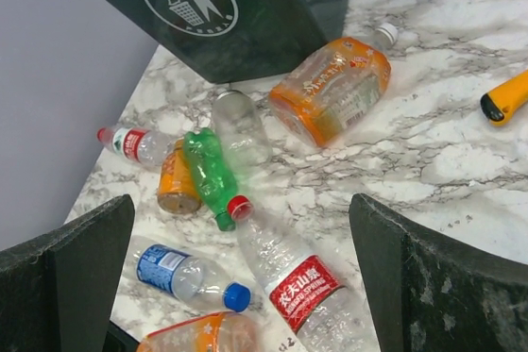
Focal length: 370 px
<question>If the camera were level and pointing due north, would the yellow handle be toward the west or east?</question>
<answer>East.</answer>
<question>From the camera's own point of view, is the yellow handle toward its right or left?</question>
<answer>Right.</answer>
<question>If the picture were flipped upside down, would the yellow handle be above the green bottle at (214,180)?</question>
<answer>No.</answer>
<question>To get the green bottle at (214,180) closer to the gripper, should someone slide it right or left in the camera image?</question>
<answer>Right.</answer>
